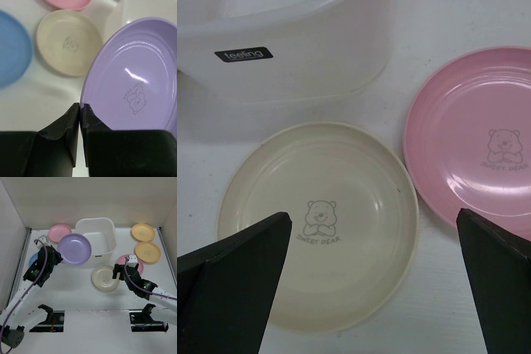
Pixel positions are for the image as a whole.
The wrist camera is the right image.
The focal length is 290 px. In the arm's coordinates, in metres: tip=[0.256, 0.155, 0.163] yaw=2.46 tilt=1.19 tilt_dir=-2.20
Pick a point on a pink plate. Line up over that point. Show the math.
Pink plate: at (511, 144)
Going straight down, the gripper lands at: (398, 243)
Gap right in the image ~ 0.116 m
Gap up in the image ~ 0.094 m
Image right, in the arm's axes = (cos(yaw), sin(yaw)) = (cos(2.46), sin(2.46)) = (-0.777, 0.630)
Image up, in the arm's axes = (-sin(yaw), cos(yaw)) = (-0.630, -0.777)
Move = gap right * image right + gap up * image up = 0.116 * (-0.777, 0.630) + 0.094 * (-0.630, -0.777) = (-0.149, 0.000) m
Goal = tip + move = (0.256, 0.155) + (-0.149, 0.000) = (0.107, 0.155) m
Distance to move = sqrt((-0.149)**2 + 0.000**2) = 0.149 m
Lined up before moving (within 0.02 m)? 0.149 >= 0.02, so no
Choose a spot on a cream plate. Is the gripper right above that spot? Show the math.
Cream plate: at (323, 221)
Going straight down, the gripper lands at: (398, 243)
Gap right in the image ~ -0.077 m
Gap up in the image ~ 0.023 m
Image right, in the arm's axes = (cos(yaw), sin(yaw)) = (cos(2.46), sin(2.46)) = (-0.777, 0.630)
Image up, in the arm's axes = (-sin(yaw), cos(yaw)) = (-0.630, -0.777)
Move = gap right * image right + gap up * image up = -0.077 * (-0.777, 0.630) + 0.023 * (-0.630, -0.777) = (0.045, -0.066) m
Goal = tip + move = (0.256, 0.155) + (0.045, -0.066) = (0.301, 0.089) m
Distance to move = sqrt(0.045**2 + (-0.066)**2) = 0.080 m
Lined up (within 0.02 m)? 0.080 >= 0.02, so no
